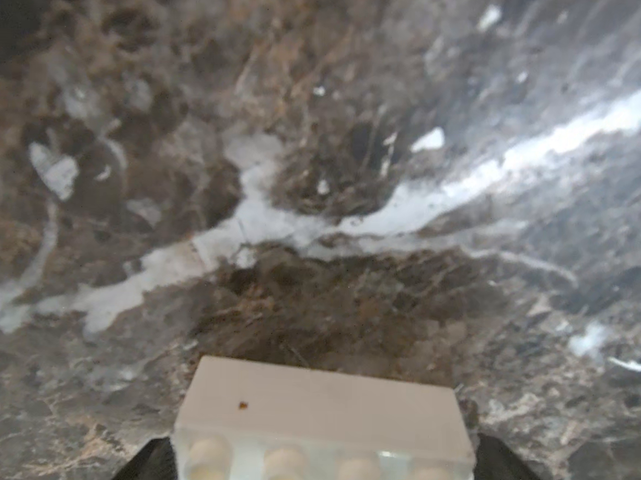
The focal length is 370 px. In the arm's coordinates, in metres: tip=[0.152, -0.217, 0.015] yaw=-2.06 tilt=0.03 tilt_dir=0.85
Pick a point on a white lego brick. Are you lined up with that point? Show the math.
White lego brick: at (314, 413)
Going straight down, the gripper lands at: (323, 460)
Error right in the image ≈ -0.003 m
Error up in the image ≈ 0.020 m
Image right, in the arm's axes = (cos(yaw), sin(yaw)) = (cos(-2.06), sin(-2.06)) = (-0.470, -0.883)
Image up, in the arm's axes = (-sin(yaw), cos(yaw)) = (0.883, -0.470)
Move = error right · image right + error up · image up = -0.003 · (-0.470, -0.883) + 0.020 · (0.883, -0.470) = (0.019, -0.007) m
Target = tip + move = (0.152, -0.217) + (0.019, -0.007) = (0.171, -0.224) m
Distance to move = √(0.019² + (-0.007)²) = 0.02025 m
Lined up (within 0.02 m)? 0.02025 ≥ 0.02, so no
